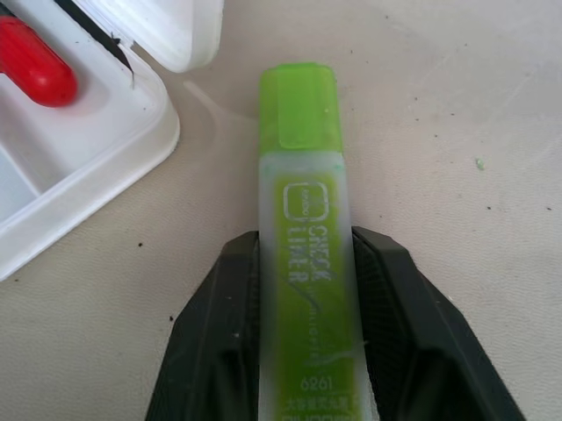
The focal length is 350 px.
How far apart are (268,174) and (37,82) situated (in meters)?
0.077

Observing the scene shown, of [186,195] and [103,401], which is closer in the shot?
[103,401]

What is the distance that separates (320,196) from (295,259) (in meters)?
0.017

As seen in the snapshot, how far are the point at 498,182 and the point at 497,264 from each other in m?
0.028

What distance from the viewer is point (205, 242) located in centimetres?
10.1

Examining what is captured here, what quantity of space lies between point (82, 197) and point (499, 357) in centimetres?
11.9

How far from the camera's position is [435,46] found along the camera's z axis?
5.26 inches

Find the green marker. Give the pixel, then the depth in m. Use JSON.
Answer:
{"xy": [303, 238], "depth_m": 0.083}

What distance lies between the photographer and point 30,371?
0.284 ft

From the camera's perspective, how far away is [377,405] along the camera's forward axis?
2.79 inches

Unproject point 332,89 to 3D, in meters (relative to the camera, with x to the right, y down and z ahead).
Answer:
(0.016, -0.035, 0.100)

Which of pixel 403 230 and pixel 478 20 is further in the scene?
pixel 478 20

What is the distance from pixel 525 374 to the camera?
8.8 cm

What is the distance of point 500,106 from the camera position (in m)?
0.123

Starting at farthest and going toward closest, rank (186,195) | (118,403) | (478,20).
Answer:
(478,20), (186,195), (118,403)

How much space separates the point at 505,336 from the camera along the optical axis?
0.302 feet

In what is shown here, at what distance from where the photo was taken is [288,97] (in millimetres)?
98

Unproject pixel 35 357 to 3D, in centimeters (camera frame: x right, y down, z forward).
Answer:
(-6.2, 3.8, 8.8)
